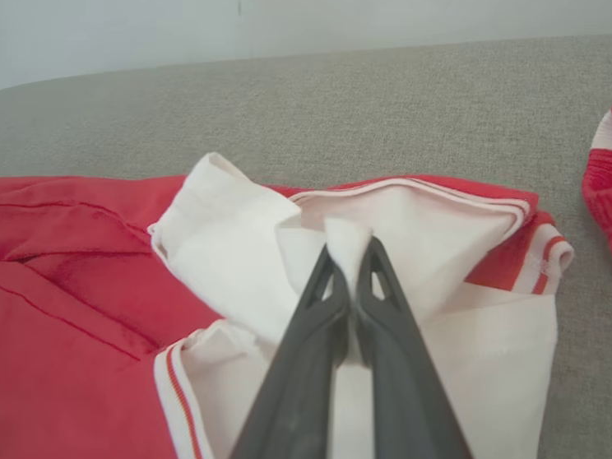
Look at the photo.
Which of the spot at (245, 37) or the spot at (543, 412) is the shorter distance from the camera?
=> In the comparison between the spot at (245, 37) and the spot at (543, 412), the closer to the camera is the spot at (543, 412).
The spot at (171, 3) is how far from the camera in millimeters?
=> From the viewpoint of this photo, the spot at (171, 3) is 535 mm away.
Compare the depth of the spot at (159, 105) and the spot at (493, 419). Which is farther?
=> Between the spot at (159, 105) and the spot at (493, 419), the greater distance from the camera belongs to the spot at (159, 105).
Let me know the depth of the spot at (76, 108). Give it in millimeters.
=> The spot at (76, 108) sits 419 mm from the camera.
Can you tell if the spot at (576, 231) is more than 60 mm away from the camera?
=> Yes
